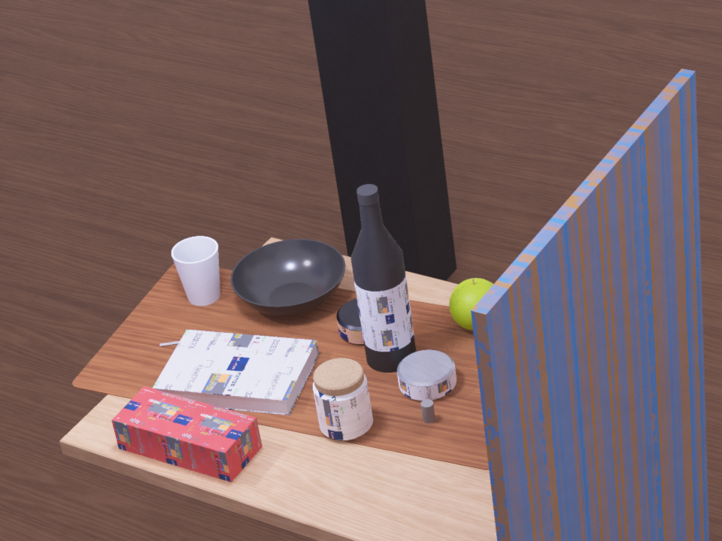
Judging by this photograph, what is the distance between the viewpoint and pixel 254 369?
2.896 m

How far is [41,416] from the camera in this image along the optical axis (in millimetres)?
4387

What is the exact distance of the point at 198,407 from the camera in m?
2.795

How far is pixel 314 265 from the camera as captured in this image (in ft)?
10.217

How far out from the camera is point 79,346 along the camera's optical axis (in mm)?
4588

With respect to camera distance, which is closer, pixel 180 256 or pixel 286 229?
pixel 180 256

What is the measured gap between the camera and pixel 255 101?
544.0cm

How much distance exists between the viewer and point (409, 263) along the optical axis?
4.503 metres

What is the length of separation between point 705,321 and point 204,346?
5.693ft

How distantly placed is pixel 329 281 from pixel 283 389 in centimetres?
29.0

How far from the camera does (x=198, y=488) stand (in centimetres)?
274.0

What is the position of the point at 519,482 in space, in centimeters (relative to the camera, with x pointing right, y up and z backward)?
(19.6, -26.2, -240.4)

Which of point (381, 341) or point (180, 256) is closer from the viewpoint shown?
point (381, 341)

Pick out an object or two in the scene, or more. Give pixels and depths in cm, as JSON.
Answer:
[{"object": "jar", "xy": [342, 399], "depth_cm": 273.0}, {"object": "can", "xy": [426, 375], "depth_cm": 282.1}]

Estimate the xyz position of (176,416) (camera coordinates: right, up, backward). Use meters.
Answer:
(-0.264, -0.209, -2.784)

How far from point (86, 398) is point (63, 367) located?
143 millimetres

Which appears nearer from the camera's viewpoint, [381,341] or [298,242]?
[381,341]

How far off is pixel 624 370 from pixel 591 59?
9.443 ft
